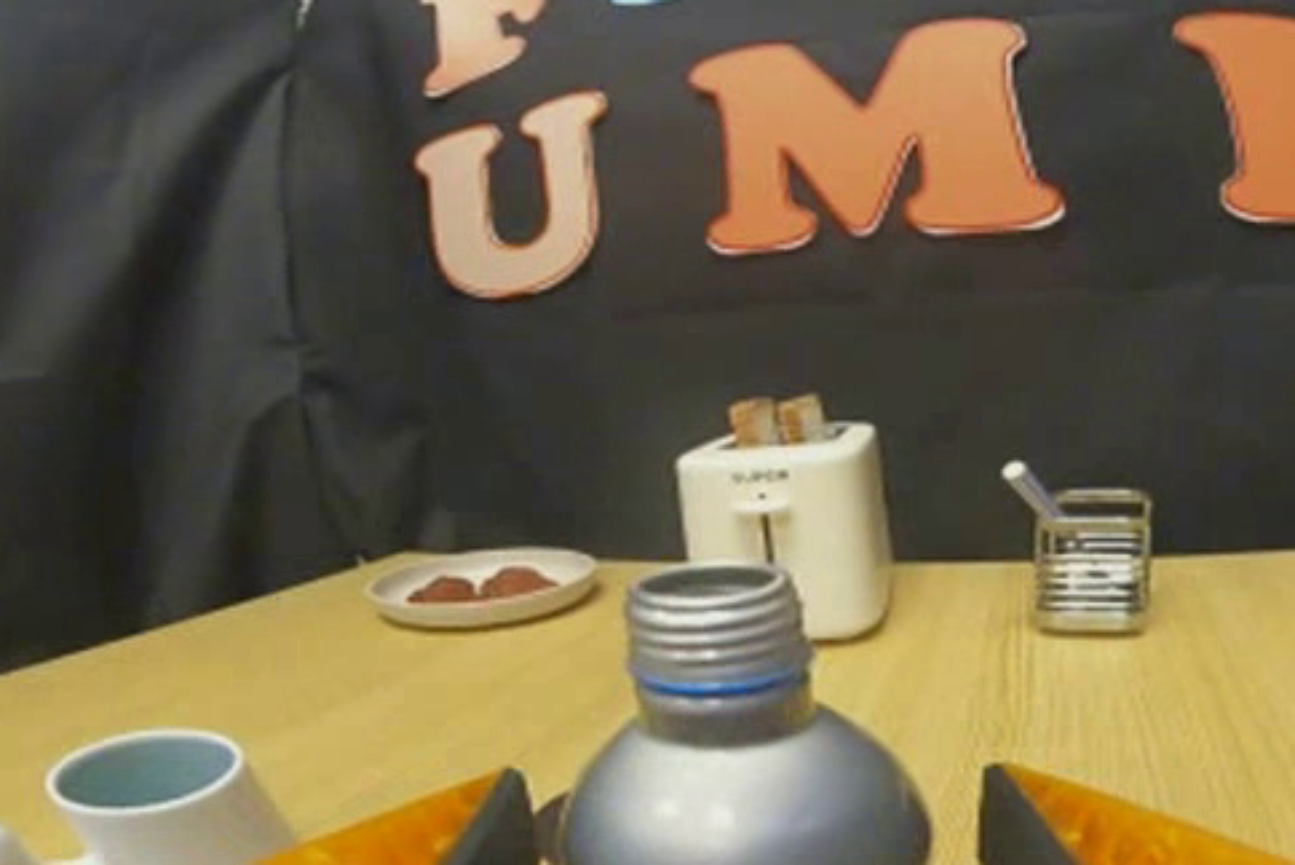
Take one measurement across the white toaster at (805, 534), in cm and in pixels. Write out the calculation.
Real span: about 14.4 cm
Edges: (687, 548), (887, 526)
Apparent span = sqrt((887 - 687)^2 + (548 - 526)^2) = 201 px
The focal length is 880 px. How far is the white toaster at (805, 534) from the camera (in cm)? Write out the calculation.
Distance = focal length * real span / apparent span = 880 * 14.4 / 201 = 63.0 cm
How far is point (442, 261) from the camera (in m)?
1.077
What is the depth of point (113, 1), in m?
0.772
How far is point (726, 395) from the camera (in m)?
0.969
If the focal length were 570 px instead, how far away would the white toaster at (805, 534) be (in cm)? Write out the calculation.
Distance = focal length * real span / apparent span = 570 * 14.4 / 201 = 40.8 cm
